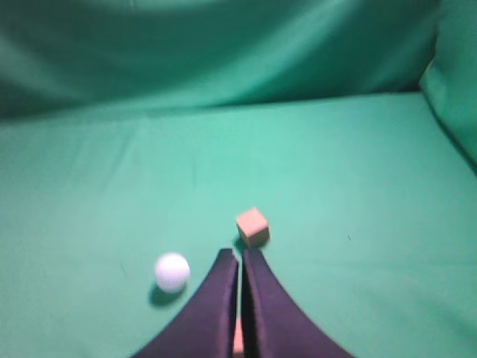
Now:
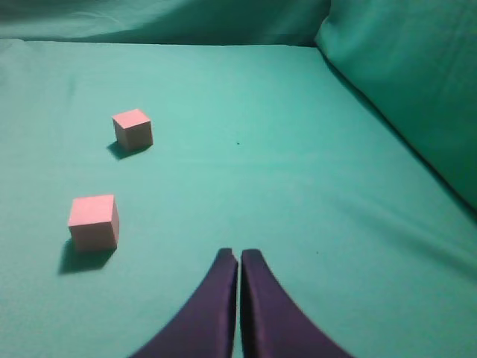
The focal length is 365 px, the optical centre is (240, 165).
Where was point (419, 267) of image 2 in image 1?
out of view
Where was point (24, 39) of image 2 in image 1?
[154, 111]
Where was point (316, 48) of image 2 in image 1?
[420, 93]
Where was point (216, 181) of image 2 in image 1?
[330, 286]
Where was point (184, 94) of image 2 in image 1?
[293, 173]
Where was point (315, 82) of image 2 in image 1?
[423, 148]
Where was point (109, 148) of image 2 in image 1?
[234, 243]
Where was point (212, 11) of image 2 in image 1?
[313, 70]
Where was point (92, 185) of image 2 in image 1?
hidden
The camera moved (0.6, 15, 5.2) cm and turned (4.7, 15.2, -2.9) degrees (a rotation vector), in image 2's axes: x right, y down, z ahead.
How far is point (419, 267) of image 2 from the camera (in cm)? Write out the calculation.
In image 1: out of view, so can't triangulate
Estimated depth ≈ 27.2 cm
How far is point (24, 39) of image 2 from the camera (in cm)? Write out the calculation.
In image 1: (154, 111)
Lens distortion: small
Without the rotation = (154, 111) rotated by (-4.7, -15.2, 2.9) degrees = (46, 130)
Disparity in y = 130 − 39 = 91 px
Pixels from centre = 130 − 165 = -35 px
Depth = (focal length × move down − pixels from centre × move ahead) ÷ disparity = (365 × 15 − (-35) × 5.2) ÷ 91 = (5475 − (-182)) ÷ 91 = 5657 ÷ 91 = 62.2 cm
